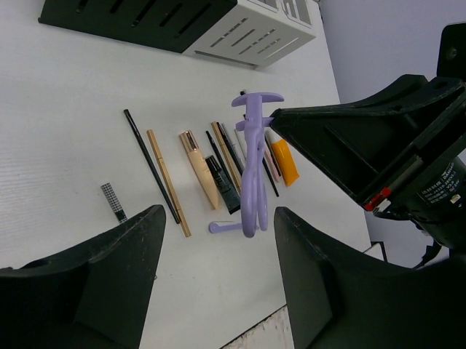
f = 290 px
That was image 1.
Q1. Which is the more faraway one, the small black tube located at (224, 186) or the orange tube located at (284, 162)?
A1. It's the orange tube.

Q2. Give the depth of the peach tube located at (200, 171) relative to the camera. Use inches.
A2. Somewhere near 16.1 inches.

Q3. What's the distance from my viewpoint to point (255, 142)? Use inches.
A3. It's 6.6 inches away.

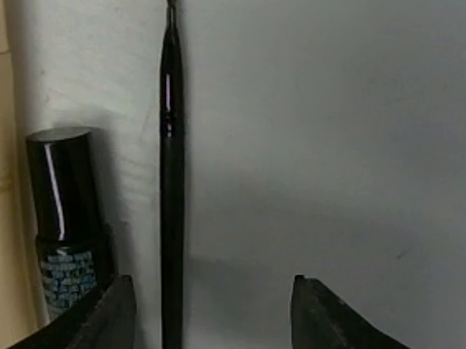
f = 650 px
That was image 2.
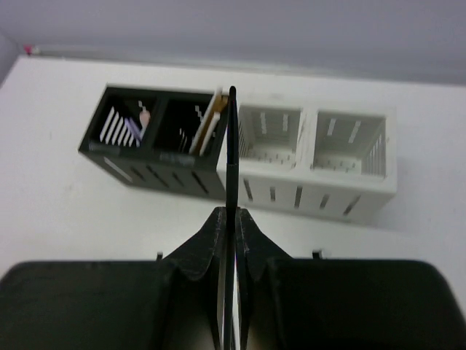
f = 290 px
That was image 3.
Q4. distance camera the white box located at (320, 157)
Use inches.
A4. Roughly 16.6 inches.

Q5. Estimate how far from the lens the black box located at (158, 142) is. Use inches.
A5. I'd say 14.1 inches.

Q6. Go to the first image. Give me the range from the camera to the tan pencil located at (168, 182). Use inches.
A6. That's 15.0 inches.

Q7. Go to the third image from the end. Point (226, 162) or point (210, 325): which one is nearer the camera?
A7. The closer one is point (210, 325).

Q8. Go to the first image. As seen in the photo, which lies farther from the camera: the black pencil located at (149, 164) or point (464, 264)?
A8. The black pencil located at (149, 164), by depth.

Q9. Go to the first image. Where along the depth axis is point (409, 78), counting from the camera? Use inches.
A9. About 8.3 inches.

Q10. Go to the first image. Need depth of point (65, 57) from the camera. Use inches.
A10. That's 12.7 inches.

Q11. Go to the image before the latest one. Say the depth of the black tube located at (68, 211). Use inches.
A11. Close to 5.9 inches.

